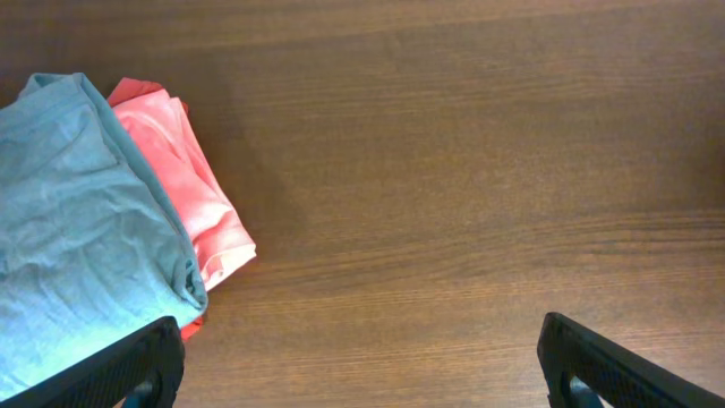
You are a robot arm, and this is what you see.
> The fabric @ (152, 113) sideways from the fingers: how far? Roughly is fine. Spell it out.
left: eighteen centimetres
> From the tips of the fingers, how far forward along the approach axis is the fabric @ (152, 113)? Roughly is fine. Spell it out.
twenty-four centimetres
